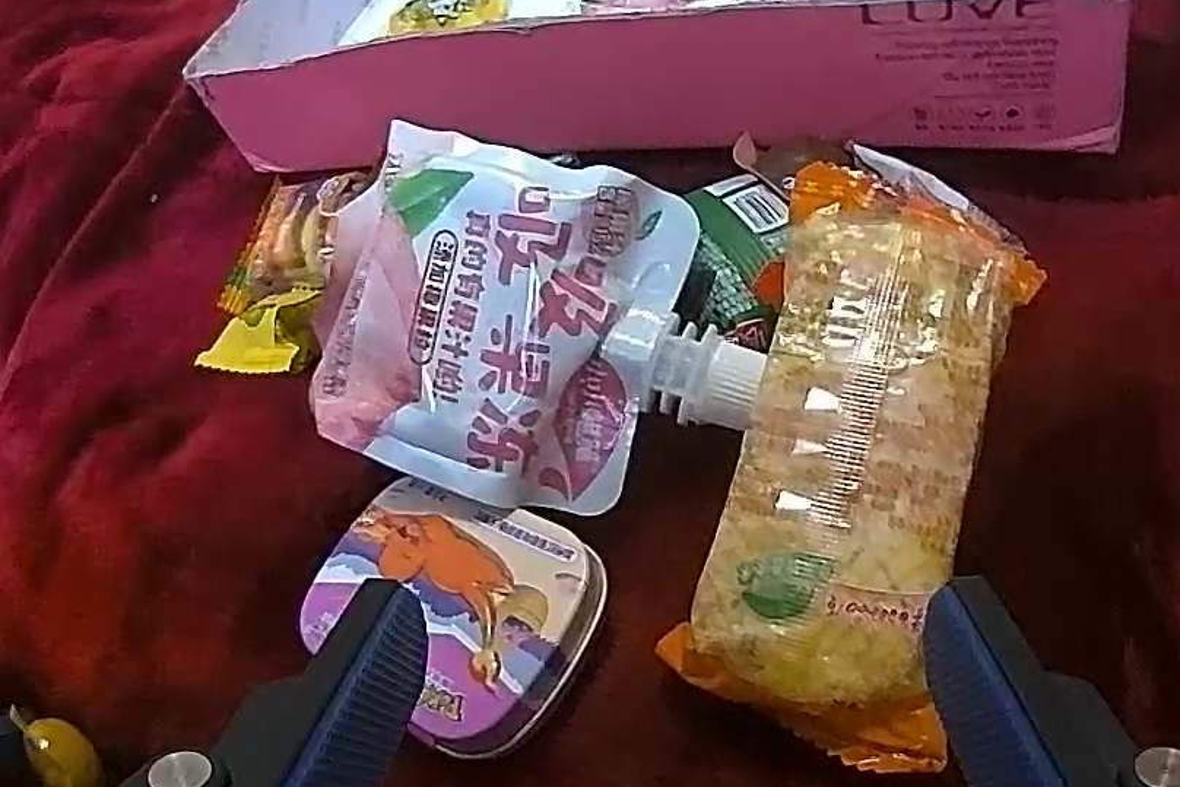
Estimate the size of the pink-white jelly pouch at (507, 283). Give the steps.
True size ≈ 6.8 cm
Edge pixels: (444, 488), (545, 160)
Size in the image = sqrt((545 - 444)^2 + (488 - 160)^2) = 343 px
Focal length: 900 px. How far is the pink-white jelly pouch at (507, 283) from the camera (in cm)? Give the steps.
Depth = focal length * true size / size in the image = 900 * 6.8 / 343 = 17.8 cm
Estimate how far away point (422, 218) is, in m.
0.18
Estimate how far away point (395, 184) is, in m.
0.18
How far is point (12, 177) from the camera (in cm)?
32.3
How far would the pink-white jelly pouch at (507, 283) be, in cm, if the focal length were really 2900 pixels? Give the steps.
Depth = focal length * true size / size in the image = 2900 * 6.8 / 343 = 57.5 cm
